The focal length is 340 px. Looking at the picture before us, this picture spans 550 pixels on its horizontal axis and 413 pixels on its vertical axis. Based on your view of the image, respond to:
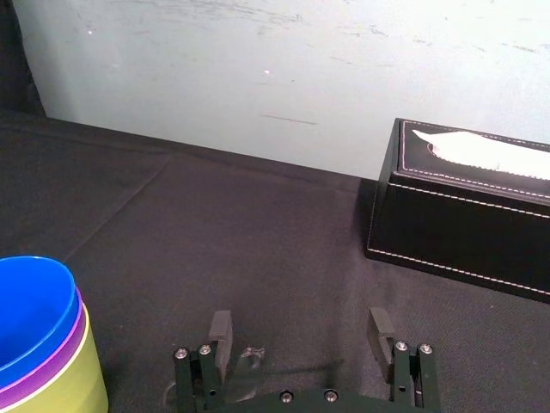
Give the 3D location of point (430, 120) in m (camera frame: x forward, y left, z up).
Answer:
(0.618, -0.280, 0.169)

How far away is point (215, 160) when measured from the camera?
1.490 ft

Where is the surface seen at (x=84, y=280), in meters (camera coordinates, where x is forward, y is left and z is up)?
(0.281, 0.162, -0.058)

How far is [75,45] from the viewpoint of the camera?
746 millimetres

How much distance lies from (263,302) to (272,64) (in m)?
0.514

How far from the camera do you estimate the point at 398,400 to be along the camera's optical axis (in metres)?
0.132

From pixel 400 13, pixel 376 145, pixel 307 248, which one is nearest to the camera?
pixel 307 248

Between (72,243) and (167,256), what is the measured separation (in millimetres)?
92

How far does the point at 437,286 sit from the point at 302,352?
0.472ft

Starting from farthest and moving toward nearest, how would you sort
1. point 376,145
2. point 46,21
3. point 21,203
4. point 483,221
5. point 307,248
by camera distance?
point 46,21 > point 376,145 > point 21,203 > point 307,248 > point 483,221

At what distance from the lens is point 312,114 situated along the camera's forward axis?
0.682m

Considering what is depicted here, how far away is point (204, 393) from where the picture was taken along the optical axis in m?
0.135

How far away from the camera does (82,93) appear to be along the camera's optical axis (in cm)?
81.5

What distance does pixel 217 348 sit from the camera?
15.3 cm

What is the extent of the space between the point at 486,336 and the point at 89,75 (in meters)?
0.898

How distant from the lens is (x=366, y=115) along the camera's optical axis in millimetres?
649

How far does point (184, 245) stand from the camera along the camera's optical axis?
323 mm

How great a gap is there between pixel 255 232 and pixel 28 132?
0.386 metres

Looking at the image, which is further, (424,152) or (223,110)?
(223,110)

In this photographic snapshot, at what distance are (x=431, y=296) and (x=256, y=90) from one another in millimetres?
537

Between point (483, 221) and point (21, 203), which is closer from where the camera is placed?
point (483, 221)

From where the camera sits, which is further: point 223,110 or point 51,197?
point 223,110

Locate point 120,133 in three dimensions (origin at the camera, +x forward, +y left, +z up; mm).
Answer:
(498, 233, 116)
